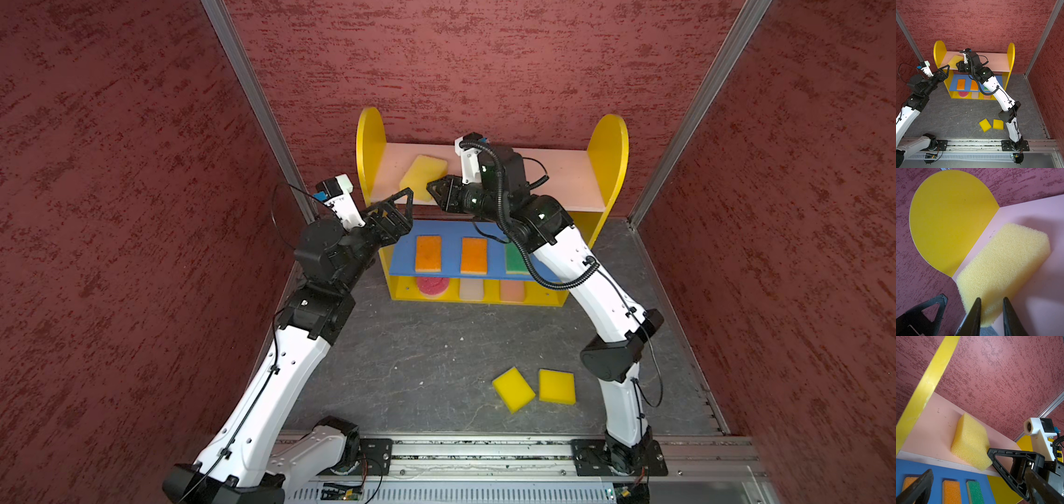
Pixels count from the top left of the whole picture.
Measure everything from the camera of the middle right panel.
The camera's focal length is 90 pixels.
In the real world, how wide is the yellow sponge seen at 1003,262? 0.066 metres.
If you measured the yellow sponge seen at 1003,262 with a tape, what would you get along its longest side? 0.109 metres.
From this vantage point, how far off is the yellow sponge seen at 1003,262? 0.104 metres.
